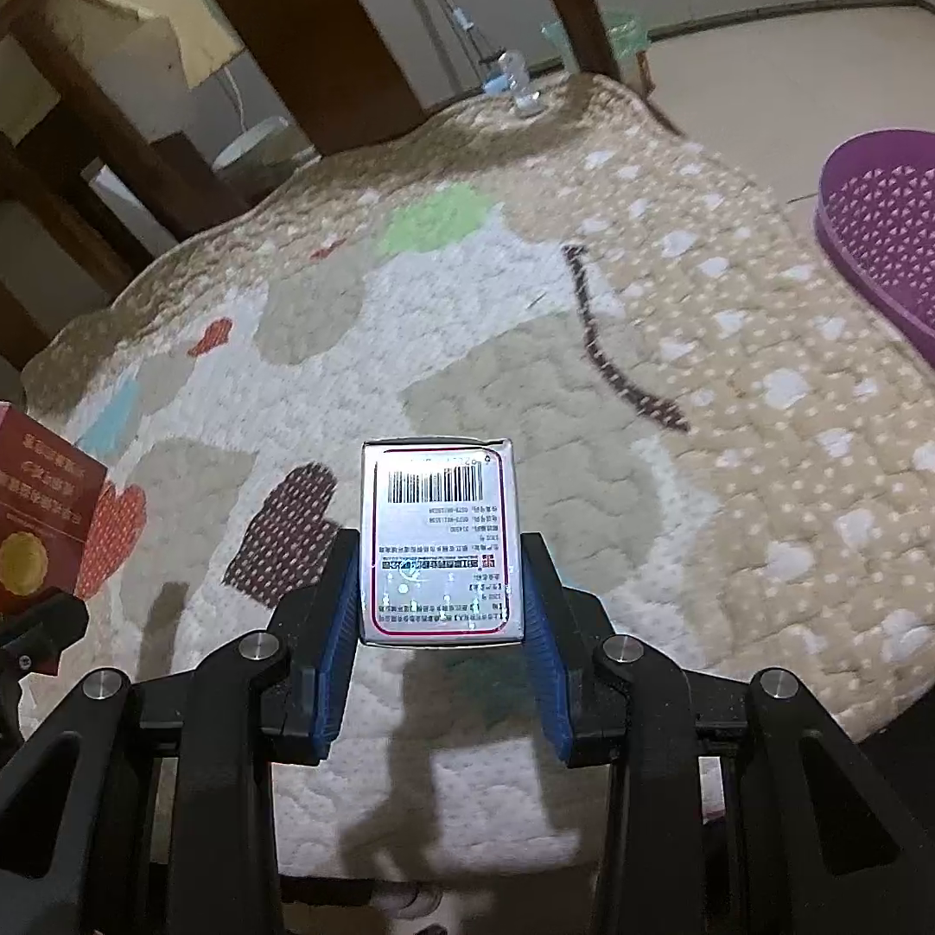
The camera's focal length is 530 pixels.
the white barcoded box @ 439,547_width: 3.4 cm
